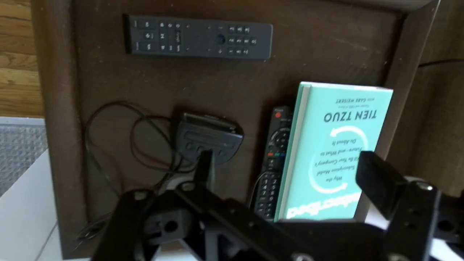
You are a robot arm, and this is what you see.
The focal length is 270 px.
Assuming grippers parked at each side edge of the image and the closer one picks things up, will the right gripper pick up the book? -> Yes
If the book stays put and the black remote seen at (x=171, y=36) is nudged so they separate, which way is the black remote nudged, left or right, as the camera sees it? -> Left
